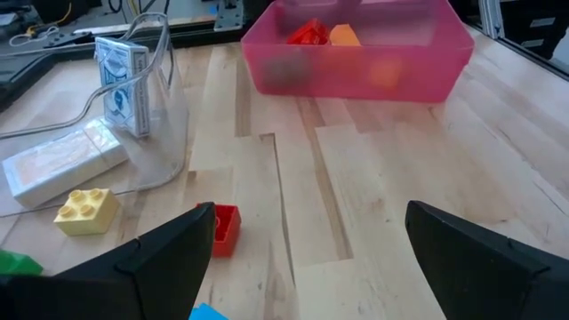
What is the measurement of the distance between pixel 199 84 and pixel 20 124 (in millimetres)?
224

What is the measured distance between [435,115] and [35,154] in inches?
16.07

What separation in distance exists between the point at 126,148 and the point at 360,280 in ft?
0.87

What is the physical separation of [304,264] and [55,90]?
17.72 inches

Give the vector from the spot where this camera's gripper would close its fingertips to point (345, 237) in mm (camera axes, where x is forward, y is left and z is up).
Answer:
(102, -33, -36)

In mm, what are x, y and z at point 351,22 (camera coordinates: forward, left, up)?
(455, -102, 222)

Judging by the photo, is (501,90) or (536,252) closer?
(536,252)

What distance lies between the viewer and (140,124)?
30.1 cm

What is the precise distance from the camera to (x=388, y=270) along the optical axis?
191 mm

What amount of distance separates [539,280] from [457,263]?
0.02 meters

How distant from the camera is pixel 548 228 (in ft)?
0.68

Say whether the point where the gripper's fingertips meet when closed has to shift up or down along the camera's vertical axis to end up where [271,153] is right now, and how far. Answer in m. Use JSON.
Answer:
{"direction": "up", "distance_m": 0.029}

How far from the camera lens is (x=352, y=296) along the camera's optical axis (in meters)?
0.18

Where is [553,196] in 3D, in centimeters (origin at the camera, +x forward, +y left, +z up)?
(22.6, -21.1, -2.7)

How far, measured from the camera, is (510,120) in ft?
0.99

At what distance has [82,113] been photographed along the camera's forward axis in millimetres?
365

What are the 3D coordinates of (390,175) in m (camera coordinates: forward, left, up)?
(0.255, -0.092, -0.011)

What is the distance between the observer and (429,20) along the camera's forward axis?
1.377ft

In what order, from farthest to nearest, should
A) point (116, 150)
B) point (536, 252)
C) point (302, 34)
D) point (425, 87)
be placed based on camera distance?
point (302, 34)
point (425, 87)
point (116, 150)
point (536, 252)

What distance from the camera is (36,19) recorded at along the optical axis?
3.30m

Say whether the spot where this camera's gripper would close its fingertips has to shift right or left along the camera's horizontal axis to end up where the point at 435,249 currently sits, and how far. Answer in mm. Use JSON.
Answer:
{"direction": "right", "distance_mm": 36}

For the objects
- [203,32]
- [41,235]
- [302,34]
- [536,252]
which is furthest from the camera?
[203,32]

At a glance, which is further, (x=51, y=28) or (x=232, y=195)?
(x=51, y=28)

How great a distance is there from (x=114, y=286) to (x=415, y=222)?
90mm

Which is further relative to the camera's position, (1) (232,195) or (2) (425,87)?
(2) (425,87)

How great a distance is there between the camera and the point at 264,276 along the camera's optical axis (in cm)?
19.3

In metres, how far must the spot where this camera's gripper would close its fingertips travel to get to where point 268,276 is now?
0.10
